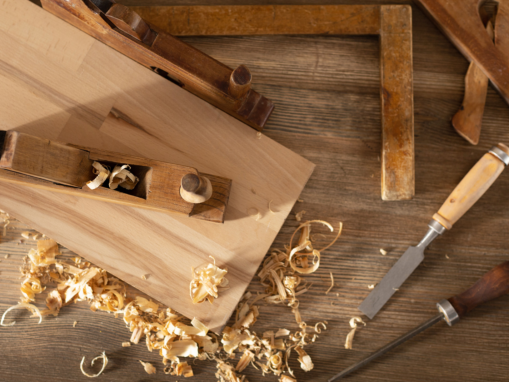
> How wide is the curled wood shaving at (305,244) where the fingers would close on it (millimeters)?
The curled wood shaving at (305,244): about 41 mm.
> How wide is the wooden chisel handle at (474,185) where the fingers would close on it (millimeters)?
The wooden chisel handle at (474,185): about 29 mm.
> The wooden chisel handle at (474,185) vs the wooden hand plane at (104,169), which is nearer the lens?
The wooden hand plane is in front.
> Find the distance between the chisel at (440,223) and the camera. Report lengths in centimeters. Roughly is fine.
It's roughly 49 cm from the lens.
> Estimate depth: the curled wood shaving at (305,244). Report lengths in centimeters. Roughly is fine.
The depth is 50 cm.
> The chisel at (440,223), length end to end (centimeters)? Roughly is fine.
Around 25 cm, longest side.
